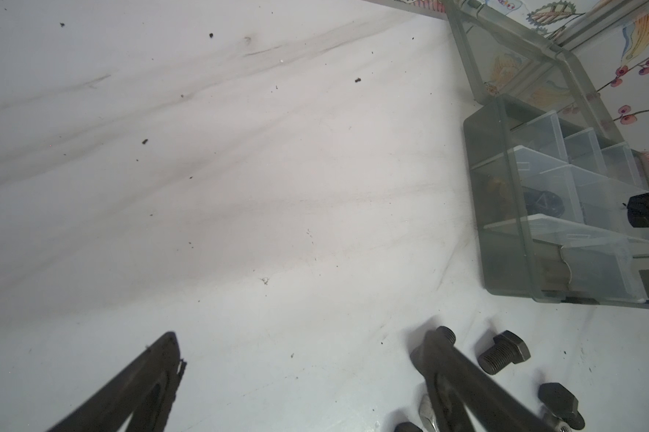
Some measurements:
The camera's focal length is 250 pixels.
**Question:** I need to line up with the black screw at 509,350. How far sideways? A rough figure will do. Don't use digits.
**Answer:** right: eighteen centimetres

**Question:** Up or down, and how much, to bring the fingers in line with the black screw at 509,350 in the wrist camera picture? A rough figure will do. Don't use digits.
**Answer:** down: twelve centimetres

